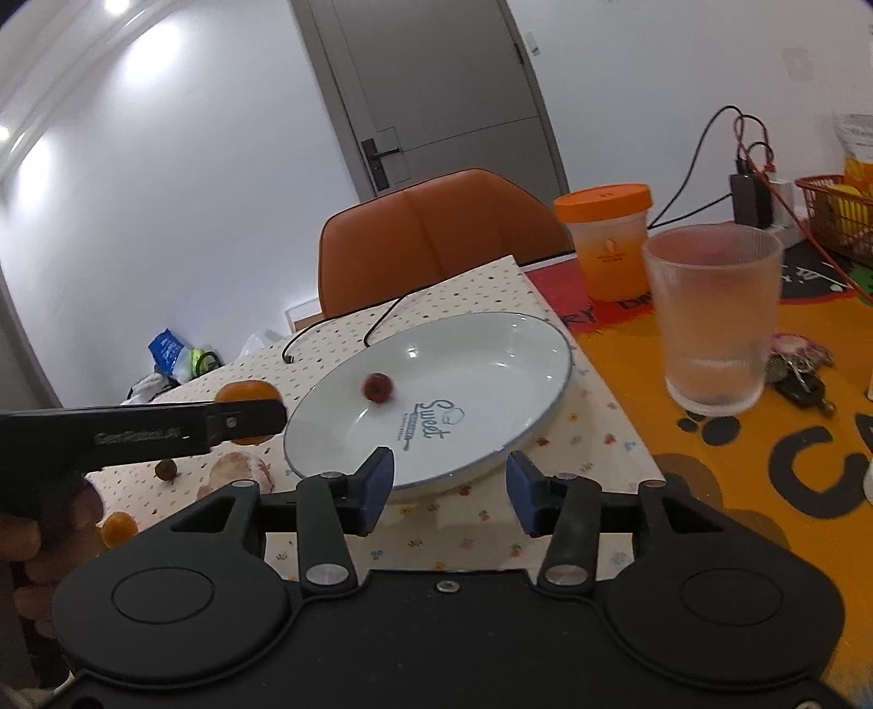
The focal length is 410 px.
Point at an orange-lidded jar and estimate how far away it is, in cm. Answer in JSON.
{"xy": [604, 220], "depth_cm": 33.3}
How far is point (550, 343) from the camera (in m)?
0.273
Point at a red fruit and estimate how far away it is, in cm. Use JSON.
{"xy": [377, 387], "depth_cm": 32.3}
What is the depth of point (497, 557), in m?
0.177
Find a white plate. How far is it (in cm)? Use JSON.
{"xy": [474, 380], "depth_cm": 31.3}
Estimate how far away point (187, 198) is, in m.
1.518
